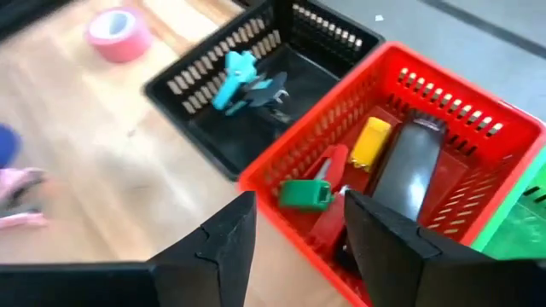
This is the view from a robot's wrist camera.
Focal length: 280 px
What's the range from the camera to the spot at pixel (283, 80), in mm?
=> 205
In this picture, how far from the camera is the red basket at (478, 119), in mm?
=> 182
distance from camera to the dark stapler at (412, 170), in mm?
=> 160
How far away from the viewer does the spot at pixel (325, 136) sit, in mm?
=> 206
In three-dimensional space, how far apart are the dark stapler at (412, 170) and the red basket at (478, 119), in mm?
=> 68
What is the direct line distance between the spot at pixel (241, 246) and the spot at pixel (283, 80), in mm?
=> 150
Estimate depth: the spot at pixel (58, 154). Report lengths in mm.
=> 256
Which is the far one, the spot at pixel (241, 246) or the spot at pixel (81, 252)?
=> spot at pixel (81, 252)
